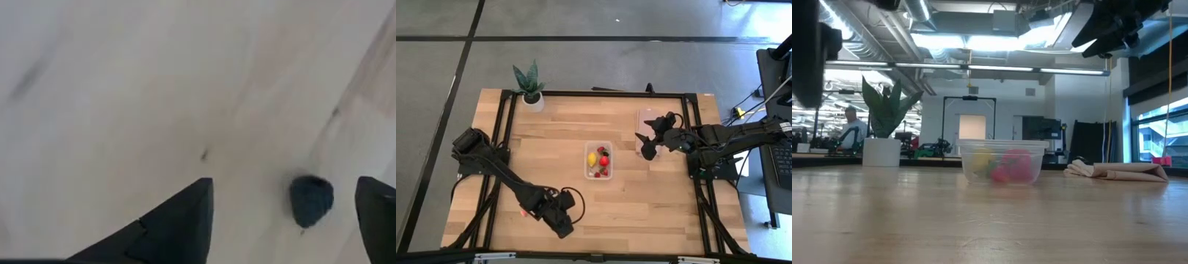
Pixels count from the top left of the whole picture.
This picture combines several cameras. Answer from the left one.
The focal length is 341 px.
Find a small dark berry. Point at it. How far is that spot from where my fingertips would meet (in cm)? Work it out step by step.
Where the fingertips would meet: at (276, 192), depth ≈ 11.0 cm
Small dark berry: at (310, 201), depth ≈ 18.1 cm
Ahead = object depth - fingertip depth = 18.1 - 11.0 = 7.1 cm
Right of the fingertips ≈ 2.5 cm
Down from the fingertips ≈ 1.7 cm
Straight-line distance = √(ahead² + right² + down²) = √(7.1² + 2.5² + 1.7²) = 7.7 cm
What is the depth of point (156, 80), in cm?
16.5
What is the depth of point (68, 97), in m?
0.157
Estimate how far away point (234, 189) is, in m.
0.177
